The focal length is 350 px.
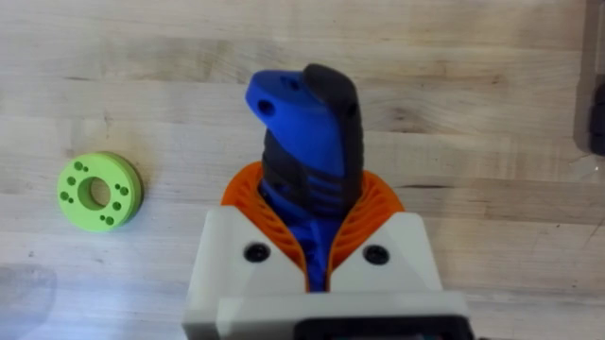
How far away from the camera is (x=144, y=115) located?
40.4 cm

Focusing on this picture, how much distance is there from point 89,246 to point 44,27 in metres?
0.262

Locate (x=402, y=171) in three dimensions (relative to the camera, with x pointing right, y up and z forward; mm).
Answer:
(109, -7, 395)

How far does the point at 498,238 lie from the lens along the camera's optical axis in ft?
1.292

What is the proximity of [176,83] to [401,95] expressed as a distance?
25.8 centimetres

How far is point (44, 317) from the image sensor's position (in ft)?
1.382

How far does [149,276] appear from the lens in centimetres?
41.3

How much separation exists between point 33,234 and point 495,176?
1.799 feet

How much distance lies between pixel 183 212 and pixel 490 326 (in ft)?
1.246

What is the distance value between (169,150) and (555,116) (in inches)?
17.30

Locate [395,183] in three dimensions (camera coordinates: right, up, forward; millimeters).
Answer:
(102, -21, 396)

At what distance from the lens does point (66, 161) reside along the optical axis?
1.345 feet

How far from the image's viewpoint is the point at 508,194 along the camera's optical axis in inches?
15.39

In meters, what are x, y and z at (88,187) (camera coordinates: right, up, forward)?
(-0.255, -0.026, 0.404)

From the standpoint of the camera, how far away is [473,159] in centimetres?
39.1

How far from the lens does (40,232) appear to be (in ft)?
1.363

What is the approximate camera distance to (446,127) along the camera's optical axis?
390 mm

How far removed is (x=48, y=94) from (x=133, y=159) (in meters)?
0.126
